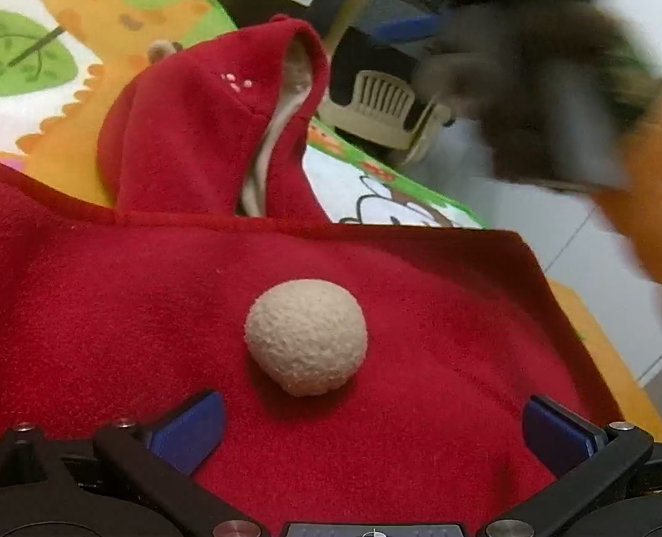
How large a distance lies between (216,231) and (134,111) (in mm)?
113

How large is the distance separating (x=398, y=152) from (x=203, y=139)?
1038 millimetres

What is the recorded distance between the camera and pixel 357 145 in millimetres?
1171

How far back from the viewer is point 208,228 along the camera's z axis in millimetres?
190

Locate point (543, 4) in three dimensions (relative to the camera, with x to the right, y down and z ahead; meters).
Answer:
(0.092, -0.121, 0.168)

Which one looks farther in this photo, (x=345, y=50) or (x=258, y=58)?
(x=345, y=50)

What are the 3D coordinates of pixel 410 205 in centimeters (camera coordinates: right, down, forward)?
(8.9, -7.2, 52.2)

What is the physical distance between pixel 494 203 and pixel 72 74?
1.148 metres

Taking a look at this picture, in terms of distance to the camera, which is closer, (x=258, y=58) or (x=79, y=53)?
(x=258, y=58)

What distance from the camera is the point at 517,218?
1176 millimetres

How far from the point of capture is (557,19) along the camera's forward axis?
166 mm

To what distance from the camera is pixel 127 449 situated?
82mm

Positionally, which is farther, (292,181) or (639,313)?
(639,313)

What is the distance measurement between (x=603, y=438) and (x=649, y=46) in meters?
1.193

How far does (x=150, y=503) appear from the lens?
2.69 inches

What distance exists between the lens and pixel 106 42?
0.470 meters

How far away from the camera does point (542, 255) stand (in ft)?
3.522
